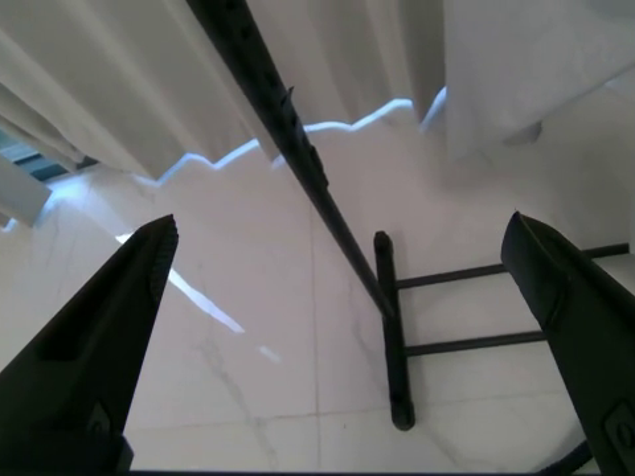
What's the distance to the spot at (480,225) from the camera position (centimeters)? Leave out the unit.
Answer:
93
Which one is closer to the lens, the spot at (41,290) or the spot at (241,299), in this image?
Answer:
spot at (241,299)
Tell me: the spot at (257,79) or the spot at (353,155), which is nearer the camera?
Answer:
spot at (257,79)
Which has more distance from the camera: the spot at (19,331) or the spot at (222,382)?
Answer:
spot at (19,331)
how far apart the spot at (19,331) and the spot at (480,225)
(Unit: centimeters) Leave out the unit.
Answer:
128
